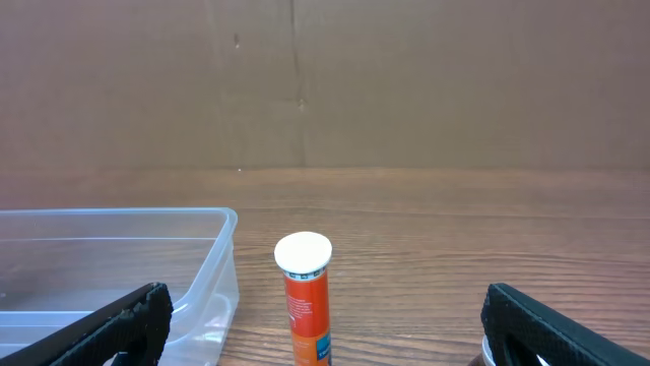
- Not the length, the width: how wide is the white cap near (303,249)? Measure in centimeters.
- Probably around 3.3 centimeters.
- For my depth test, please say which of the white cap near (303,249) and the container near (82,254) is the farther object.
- the container
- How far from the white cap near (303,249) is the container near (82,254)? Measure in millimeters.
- My estimate is 306 millimeters.
